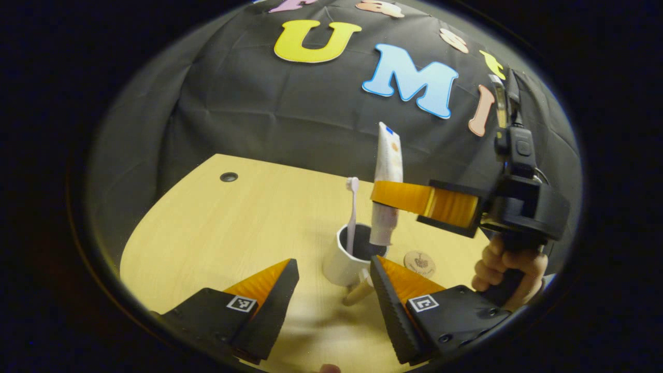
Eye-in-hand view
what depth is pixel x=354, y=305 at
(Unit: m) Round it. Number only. 0.23
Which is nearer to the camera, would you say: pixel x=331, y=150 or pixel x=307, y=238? pixel x=307, y=238
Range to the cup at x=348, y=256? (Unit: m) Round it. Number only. 0.22
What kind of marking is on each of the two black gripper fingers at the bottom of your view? Each has a small square black-and-white marker on it.
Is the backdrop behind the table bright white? No, it's black.
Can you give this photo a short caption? Hand-held gripper with toothpaste tube over a table
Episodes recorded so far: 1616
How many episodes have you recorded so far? 1616 episodes
